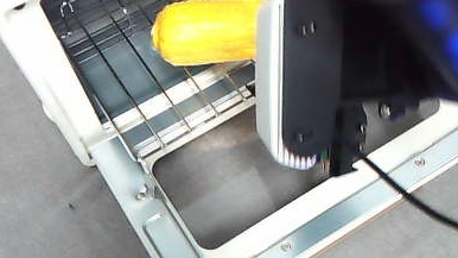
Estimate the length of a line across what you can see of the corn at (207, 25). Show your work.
Physical span ≈ 4.1 cm
Edge pixels: (207, 0), (209, 62)
Apparent span = √((209 − 207)² + (62 − 0)²) = 62 px
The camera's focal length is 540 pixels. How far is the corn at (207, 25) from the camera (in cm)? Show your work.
Depth = focal length × physical span ÷ apparent span = 540 × 4.1 ÷ 62 = 35.7 cm
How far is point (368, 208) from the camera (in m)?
0.38
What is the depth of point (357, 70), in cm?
22.0
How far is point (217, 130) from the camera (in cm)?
46.8
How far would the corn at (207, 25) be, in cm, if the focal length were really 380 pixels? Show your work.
Depth = focal length × physical span ÷ apparent span = 380 × 4.1 ÷ 62 = 25.1 cm
